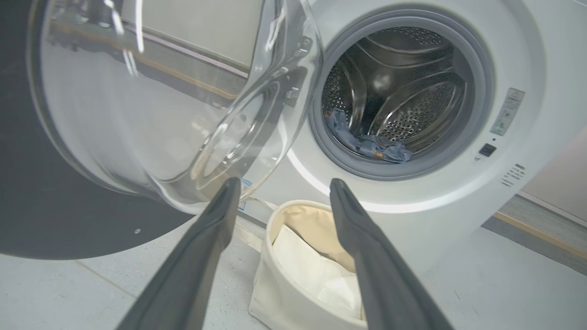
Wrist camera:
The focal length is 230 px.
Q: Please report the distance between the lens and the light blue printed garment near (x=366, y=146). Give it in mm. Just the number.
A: 575
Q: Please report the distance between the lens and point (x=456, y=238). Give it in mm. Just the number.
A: 507
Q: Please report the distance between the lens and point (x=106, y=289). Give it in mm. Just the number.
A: 464
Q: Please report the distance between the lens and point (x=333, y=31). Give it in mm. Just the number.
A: 406
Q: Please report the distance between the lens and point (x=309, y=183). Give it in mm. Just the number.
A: 561
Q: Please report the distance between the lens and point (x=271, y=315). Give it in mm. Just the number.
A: 441
